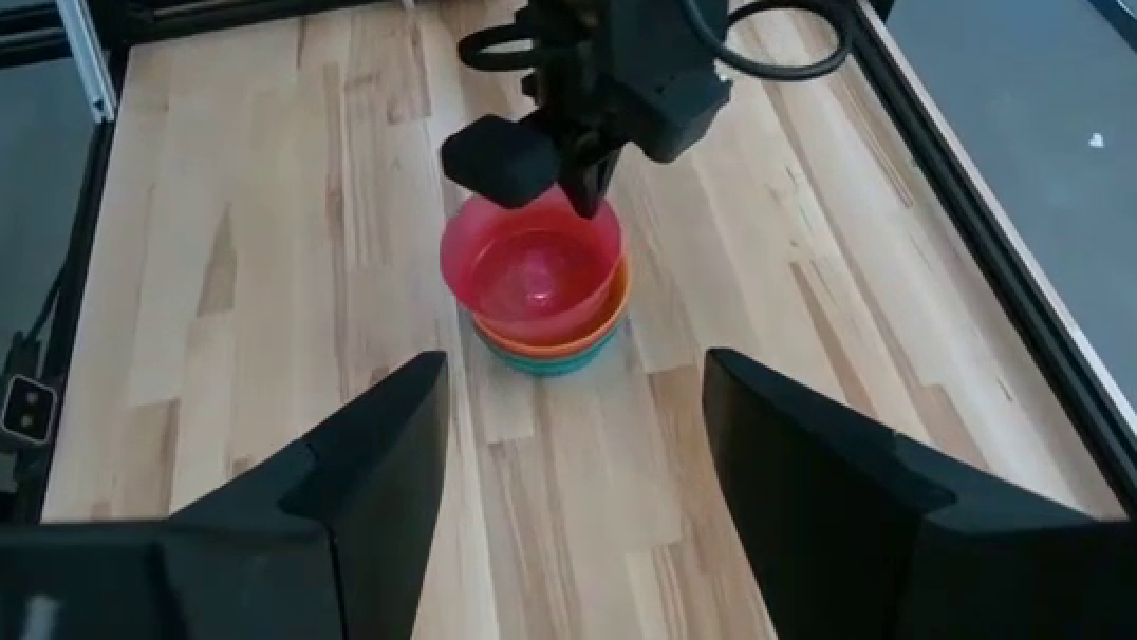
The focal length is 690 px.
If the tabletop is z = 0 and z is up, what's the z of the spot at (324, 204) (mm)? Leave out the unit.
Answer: 0
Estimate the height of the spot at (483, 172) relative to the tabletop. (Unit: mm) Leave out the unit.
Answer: 204
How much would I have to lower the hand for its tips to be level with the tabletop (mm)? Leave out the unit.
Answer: 388
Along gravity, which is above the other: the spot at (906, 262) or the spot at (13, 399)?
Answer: spot at (13, 399)
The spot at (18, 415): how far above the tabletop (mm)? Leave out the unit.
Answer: 42
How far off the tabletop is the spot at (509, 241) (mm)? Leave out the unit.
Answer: 93
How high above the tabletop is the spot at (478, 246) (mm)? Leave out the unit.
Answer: 101
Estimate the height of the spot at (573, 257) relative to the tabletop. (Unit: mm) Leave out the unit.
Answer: 90
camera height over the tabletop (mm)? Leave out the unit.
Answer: 491
